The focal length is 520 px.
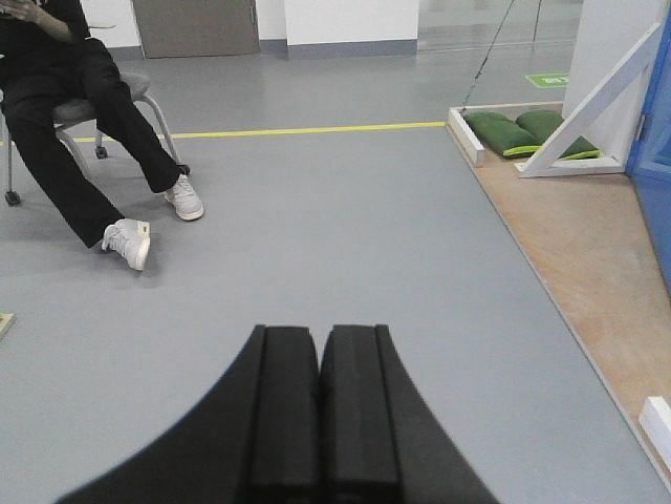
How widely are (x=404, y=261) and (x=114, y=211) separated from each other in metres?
0.974

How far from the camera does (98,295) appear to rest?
1586mm

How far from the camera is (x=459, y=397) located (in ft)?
3.908

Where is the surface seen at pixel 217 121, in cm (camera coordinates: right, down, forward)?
(-58.0, -59.1, 284.8)

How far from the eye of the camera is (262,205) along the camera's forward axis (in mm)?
2013

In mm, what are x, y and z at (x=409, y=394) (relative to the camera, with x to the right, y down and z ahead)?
(19, 36, 113)

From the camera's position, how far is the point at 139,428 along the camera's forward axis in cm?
116.5

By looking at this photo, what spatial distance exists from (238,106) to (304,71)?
0.751 meters

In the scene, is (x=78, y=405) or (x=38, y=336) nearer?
(x=78, y=405)

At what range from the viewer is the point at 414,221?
1.854 metres

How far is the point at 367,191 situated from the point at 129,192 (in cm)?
98.9

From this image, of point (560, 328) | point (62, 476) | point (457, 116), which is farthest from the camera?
point (457, 116)

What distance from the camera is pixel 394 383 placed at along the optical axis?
0.114 metres

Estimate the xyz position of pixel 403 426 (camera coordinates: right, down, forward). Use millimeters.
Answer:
(15, 38, 100)

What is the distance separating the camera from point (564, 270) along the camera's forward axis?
1555 millimetres

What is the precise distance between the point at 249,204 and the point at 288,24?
2.184 meters

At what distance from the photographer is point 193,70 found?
3738 millimetres

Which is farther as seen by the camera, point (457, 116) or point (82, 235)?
point (457, 116)

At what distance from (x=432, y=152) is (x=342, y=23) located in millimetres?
1820

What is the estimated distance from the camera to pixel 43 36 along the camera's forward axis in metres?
1.816

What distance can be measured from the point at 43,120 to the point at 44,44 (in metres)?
0.392

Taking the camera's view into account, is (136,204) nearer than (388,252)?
No

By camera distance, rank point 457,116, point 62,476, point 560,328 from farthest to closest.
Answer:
point 457,116 > point 560,328 > point 62,476
